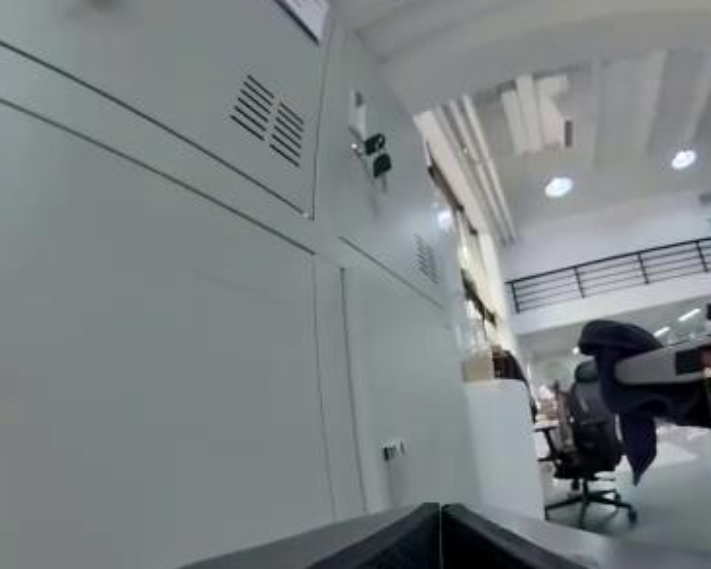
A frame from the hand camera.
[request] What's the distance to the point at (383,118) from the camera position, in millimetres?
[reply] roughly 477 millimetres
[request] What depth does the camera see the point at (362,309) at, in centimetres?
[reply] roughly 27 centimetres
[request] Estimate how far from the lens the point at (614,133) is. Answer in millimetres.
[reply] roughly 3616 millimetres
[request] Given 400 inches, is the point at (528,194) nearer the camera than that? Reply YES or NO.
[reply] YES
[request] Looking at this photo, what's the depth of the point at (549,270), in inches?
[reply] roughly 200 inches
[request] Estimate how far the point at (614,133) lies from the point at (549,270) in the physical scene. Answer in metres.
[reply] roughly 2.76 metres
